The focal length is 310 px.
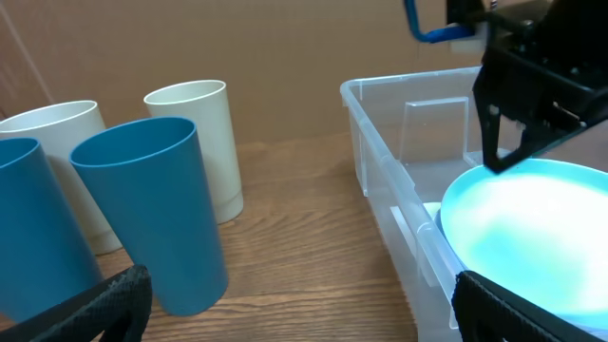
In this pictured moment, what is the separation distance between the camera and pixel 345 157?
1.722ft

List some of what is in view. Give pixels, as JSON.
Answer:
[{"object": "shiny plate", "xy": [532, 238]}]

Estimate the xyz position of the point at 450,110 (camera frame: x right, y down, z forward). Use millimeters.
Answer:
(199, -84, 421)

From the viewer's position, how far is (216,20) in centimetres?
50.7

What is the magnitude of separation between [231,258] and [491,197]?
0.284m

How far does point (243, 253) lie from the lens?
348 millimetres

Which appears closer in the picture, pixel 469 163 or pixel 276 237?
pixel 276 237

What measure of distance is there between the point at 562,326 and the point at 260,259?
30.0cm

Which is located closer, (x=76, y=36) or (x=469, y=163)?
(x=469, y=163)

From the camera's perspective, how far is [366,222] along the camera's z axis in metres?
0.372

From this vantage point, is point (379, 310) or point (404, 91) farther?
point (404, 91)

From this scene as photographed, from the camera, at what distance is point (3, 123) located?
1.004 feet

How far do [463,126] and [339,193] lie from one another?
20.0 centimetres

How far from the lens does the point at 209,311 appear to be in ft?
0.935

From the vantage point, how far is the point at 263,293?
297 mm

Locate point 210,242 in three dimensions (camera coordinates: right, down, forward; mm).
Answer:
(-83, 62, 269)

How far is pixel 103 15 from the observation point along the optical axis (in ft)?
1.609

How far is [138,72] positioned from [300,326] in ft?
1.658
